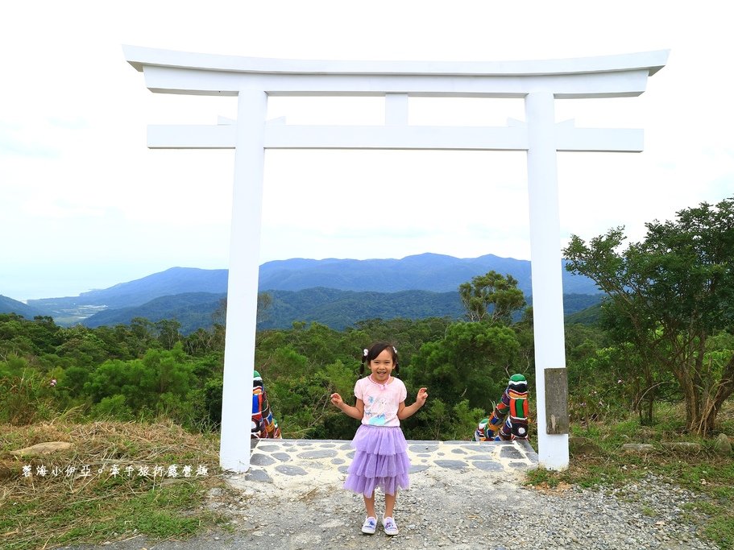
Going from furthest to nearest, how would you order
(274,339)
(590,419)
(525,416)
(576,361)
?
(274,339) > (576,361) > (590,419) > (525,416)

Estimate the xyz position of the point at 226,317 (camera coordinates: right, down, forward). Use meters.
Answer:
(-1.09, 0.33, 4.23)

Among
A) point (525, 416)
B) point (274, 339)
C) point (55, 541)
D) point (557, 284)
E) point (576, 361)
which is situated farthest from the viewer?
point (274, 339)

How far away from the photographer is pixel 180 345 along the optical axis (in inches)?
330

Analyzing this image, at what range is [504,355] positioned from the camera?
934 cm

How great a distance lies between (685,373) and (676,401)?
215cm

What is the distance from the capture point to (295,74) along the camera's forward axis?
436cm

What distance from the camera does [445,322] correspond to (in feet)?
53.9

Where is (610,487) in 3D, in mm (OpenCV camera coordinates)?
(1733, 1515, 3808)

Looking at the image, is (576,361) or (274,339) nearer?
(576,361)

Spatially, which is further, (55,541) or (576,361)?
(576,361)

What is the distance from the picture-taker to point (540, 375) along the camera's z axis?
419cm

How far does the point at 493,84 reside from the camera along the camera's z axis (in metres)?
4.35

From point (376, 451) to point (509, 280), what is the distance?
11534 millimetres

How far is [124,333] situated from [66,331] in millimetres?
1689

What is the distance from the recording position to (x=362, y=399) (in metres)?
3.13

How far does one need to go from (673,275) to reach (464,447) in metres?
2.30

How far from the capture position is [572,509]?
347 cm

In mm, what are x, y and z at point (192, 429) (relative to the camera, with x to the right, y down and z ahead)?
(-1823, 1615, 5685)

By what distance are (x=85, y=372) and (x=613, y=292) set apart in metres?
6.66

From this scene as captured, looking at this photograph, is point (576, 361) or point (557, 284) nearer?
point (557, 284)

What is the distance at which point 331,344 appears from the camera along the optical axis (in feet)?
44.1

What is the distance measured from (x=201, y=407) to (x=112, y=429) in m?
3.64
